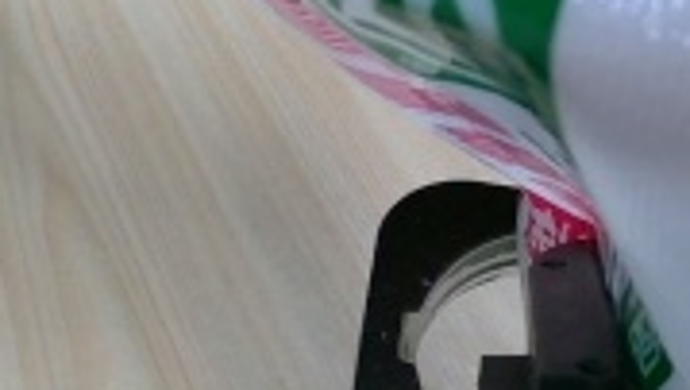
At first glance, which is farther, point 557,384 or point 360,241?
point 360,241

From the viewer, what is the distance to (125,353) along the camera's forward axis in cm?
22.3

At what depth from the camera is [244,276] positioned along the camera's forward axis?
24.1 cm

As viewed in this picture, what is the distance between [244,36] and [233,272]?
0.106 m

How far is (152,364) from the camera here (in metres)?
0.221

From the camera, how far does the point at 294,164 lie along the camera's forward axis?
27.3cm

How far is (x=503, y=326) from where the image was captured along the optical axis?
0.768 ft

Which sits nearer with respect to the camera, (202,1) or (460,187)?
(460,187)

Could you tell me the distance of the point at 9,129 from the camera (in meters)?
0.274

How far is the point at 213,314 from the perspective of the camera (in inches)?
9.14

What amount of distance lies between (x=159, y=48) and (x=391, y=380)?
215 mm

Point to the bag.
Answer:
(676, 28)

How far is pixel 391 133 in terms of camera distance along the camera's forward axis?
0.287 metres

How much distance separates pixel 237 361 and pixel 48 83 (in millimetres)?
120

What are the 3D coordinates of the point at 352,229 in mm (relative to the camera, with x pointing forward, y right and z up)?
(256, 3, -11)

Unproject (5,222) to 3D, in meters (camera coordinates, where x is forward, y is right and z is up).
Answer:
(0.250, -0.089, -0.008)

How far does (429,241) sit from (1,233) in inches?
5.72
